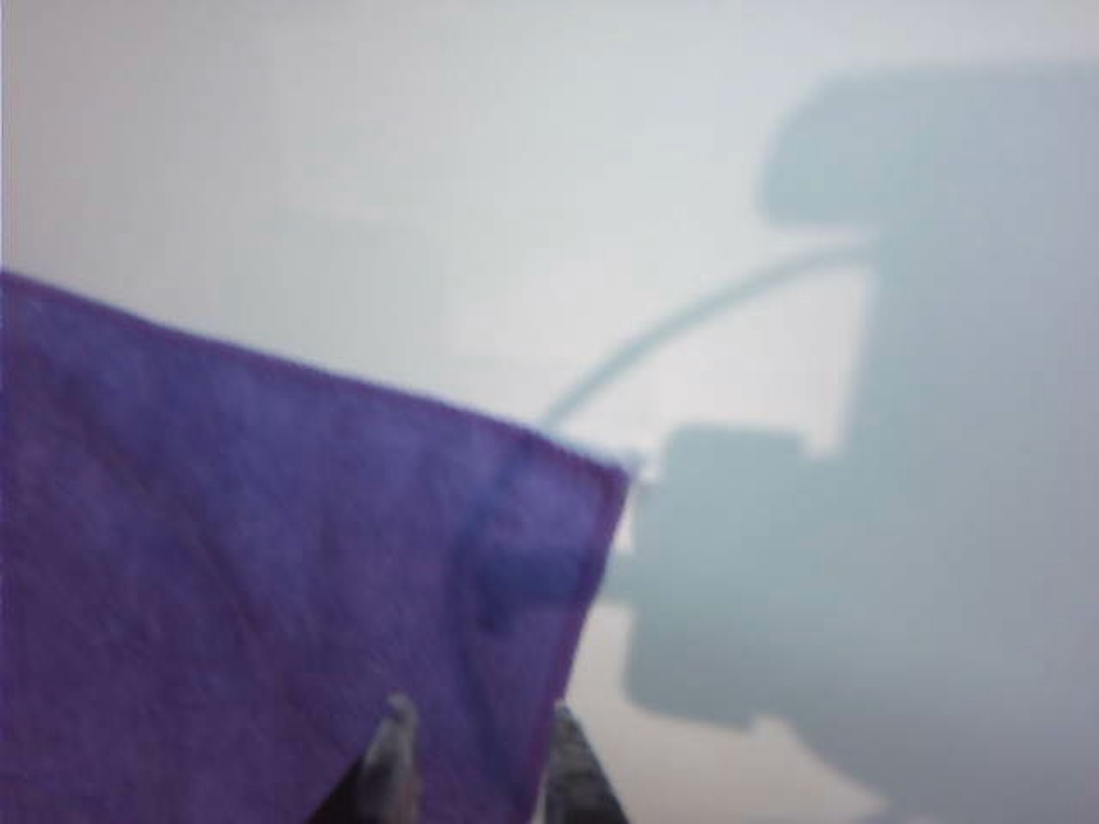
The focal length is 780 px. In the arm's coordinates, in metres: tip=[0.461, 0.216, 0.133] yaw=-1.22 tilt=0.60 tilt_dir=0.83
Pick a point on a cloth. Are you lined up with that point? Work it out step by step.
Cloth: pixel (258, 548)
Spot straight below the gripper: (639, 567)
Offset right in the picture ≈ -0.093 m
Offset up in the picture ≈ 0.000 m
Picture right, in the arm's axes = (cos(yaw), sin(yaw)) = (cos(-1.22), sin(-1.22)) = (0.344, -0.939)
Picture up, in the arm's axes = (-sin(yaw), cos(yaw)) = (0.939, 0.344)
Move = offset right × picture right + offset up × picture up = -0.093 × (0.344, -0.939) + 0.000 × (0.939, 0.344) = (-0.032, 0.087) m
New position = tip + move = (0.461, 0.216) + (-0.032, 0.087) = (0.429, 0.303) m
Distance to move = √((-0.032)² + 0.087²) = 0.093 m
Lined up (within 0.02 m)? 0.093 ≥ 0.02, so no
